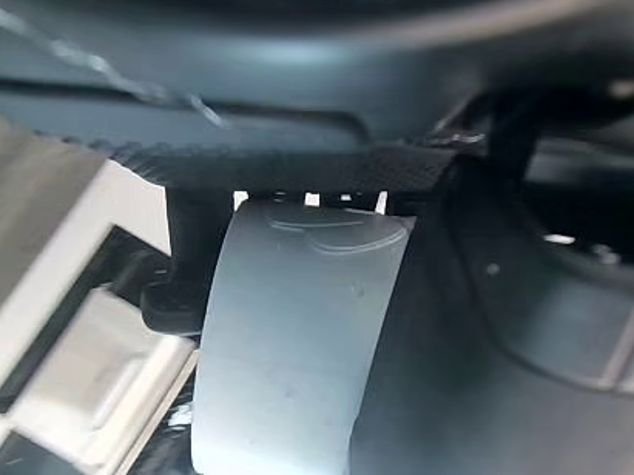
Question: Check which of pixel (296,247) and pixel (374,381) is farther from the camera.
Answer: pixel (296,247)

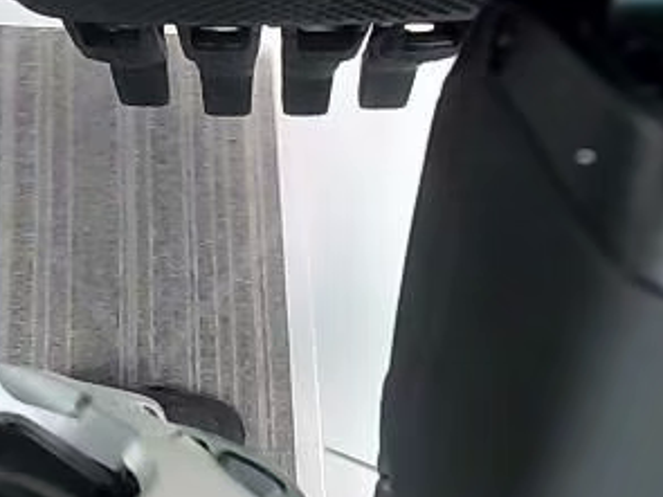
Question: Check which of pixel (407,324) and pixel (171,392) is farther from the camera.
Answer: pixel (171,392)

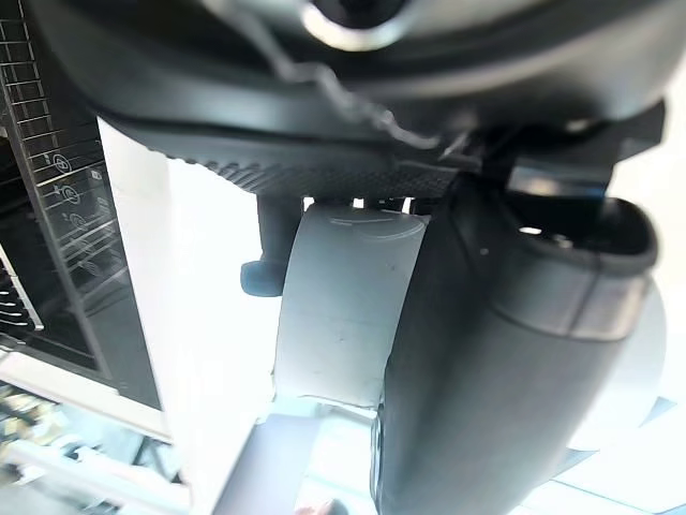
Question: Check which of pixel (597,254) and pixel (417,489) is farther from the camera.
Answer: pixel (417,489)

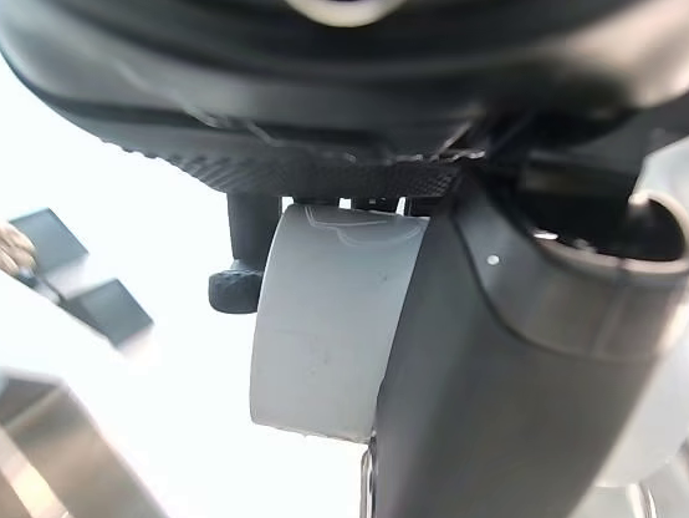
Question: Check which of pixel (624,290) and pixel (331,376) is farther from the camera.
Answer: pixel (331,376)

